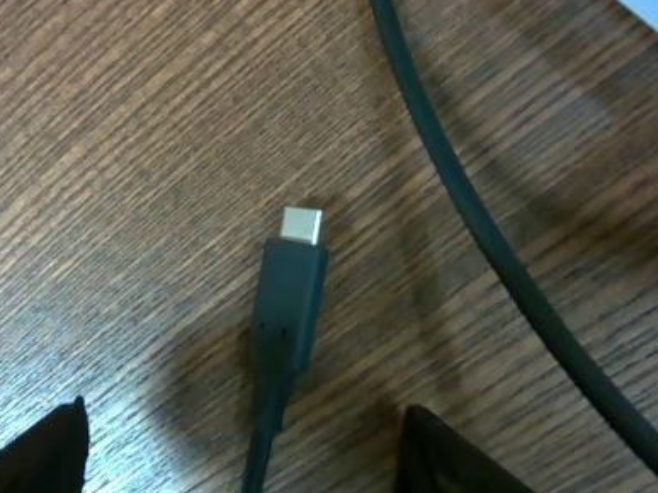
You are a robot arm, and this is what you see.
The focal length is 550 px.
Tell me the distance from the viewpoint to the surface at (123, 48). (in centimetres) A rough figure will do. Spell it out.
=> Twelve centimetres.
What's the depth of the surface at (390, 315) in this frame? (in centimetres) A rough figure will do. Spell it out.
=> Eleven centimetres.
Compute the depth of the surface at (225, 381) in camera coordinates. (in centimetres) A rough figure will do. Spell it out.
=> Eleven centimetres.
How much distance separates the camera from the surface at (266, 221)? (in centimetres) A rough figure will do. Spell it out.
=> Eleven centimetres.
